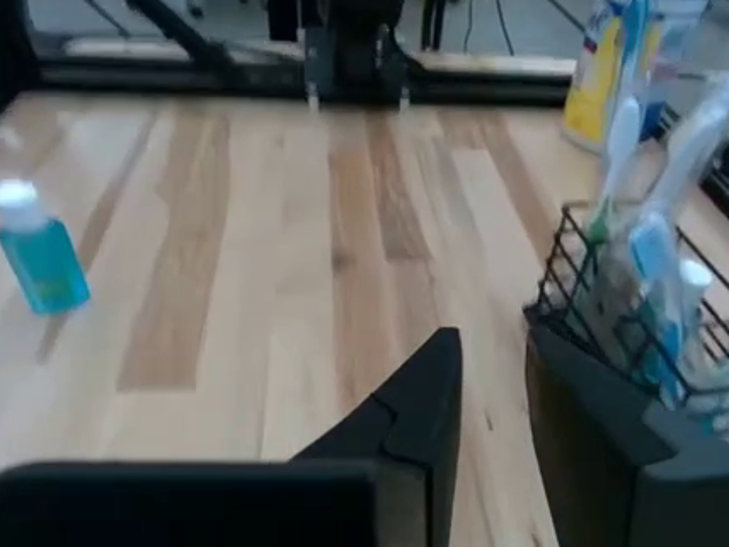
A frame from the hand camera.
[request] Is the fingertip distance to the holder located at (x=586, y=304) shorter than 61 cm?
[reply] Yes
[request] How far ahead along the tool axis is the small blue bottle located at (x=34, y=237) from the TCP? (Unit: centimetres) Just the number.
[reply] 22.3
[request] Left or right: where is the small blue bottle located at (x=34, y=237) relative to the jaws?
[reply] left
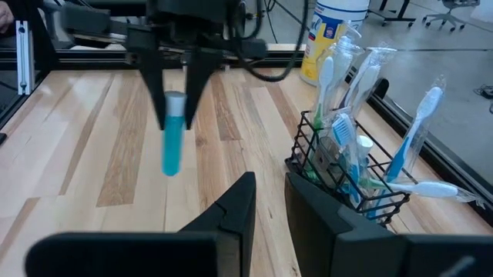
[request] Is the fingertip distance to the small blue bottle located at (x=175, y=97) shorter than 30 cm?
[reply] Yes
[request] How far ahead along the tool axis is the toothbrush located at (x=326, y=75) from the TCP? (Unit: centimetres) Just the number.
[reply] 18.4
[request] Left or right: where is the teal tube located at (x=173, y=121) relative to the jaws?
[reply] left
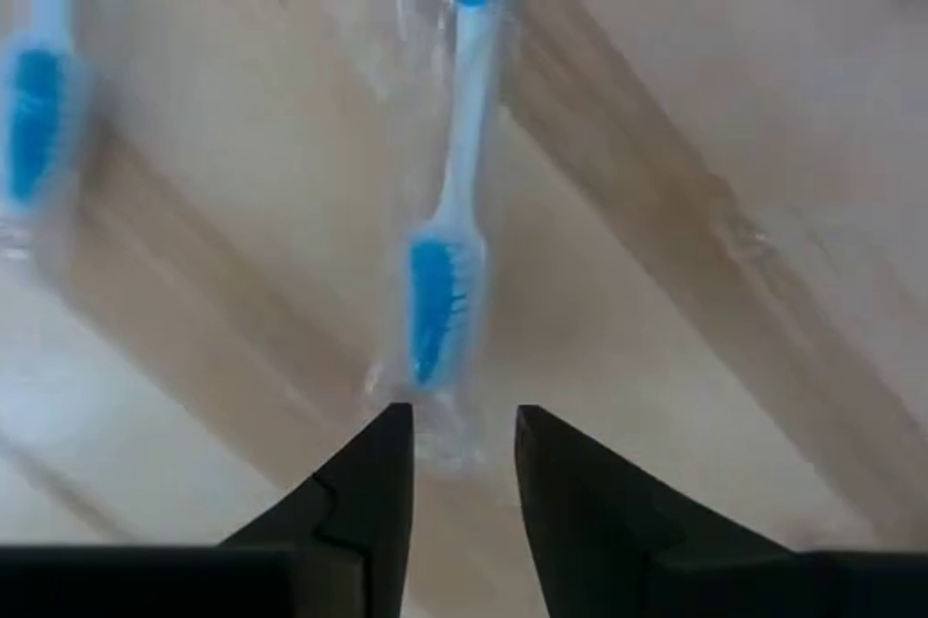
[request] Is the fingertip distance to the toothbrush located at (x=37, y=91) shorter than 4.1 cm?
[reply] No
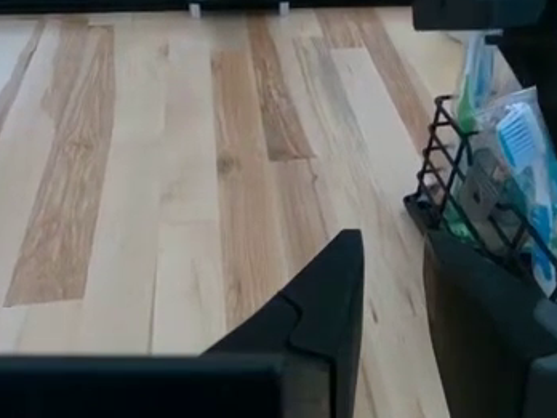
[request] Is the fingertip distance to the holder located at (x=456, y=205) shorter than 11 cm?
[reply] No
